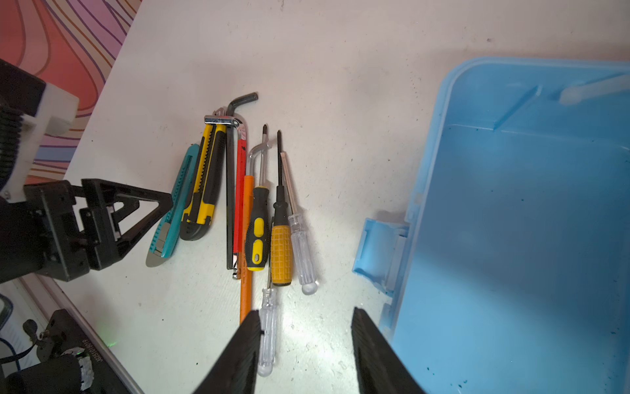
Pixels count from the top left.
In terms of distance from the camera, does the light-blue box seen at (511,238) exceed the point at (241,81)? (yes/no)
No

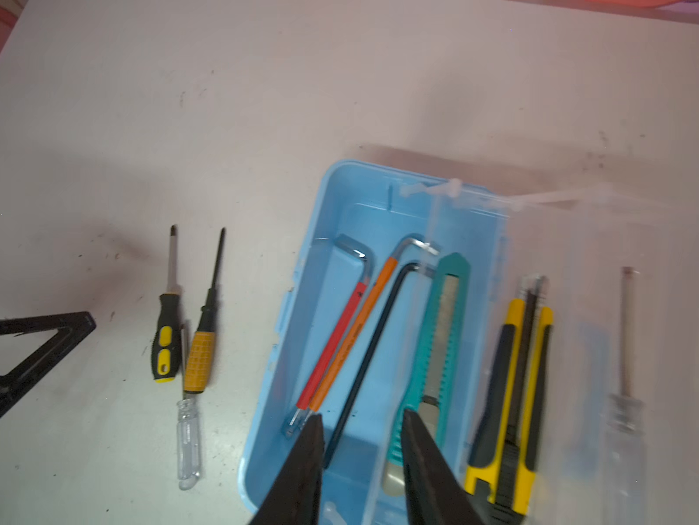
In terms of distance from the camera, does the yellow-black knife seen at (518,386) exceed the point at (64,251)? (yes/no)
No

